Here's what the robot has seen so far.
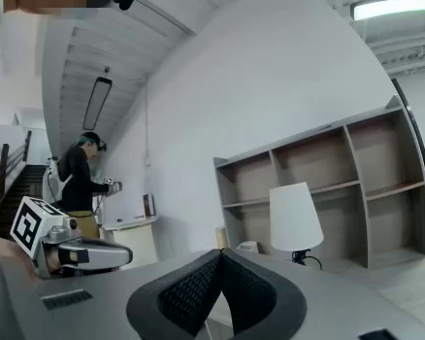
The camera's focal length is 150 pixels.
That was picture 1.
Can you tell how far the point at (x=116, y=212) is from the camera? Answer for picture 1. 231.3 cm.
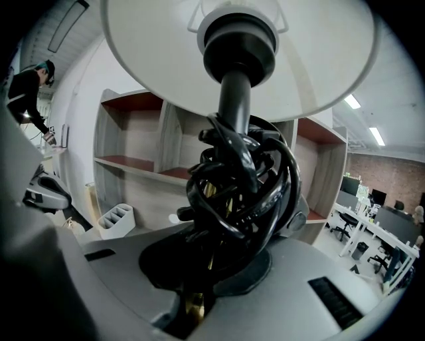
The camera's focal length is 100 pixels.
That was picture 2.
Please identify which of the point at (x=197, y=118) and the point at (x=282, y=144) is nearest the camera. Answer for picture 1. The point at (x=282, y=144).
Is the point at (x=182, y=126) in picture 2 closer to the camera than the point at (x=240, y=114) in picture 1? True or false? True.
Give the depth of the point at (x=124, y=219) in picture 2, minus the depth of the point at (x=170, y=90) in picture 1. -105.1 cm.
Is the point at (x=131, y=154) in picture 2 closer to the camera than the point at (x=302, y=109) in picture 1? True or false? True.
